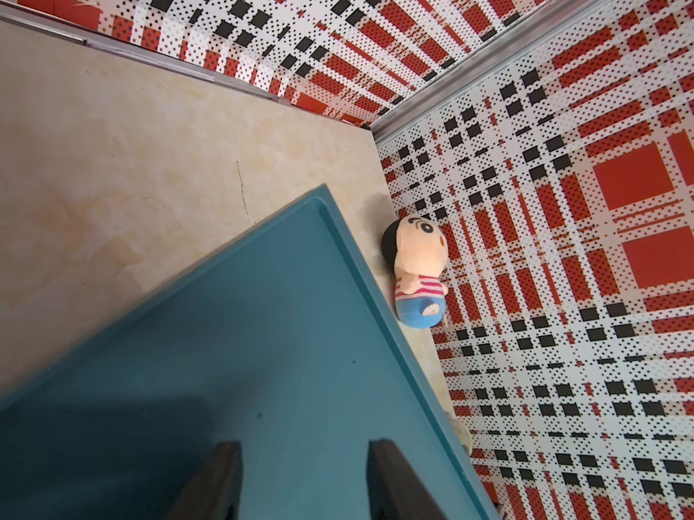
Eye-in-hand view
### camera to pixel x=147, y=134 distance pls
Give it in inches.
13.1 inches

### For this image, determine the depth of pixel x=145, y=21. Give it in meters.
0.359 meters

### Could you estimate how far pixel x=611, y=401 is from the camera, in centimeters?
60.3 centimeters

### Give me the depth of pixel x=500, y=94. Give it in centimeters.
64.4 centimeters

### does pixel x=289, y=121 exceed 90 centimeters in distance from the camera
Nope

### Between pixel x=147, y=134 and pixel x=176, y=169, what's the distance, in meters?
0.042 meters

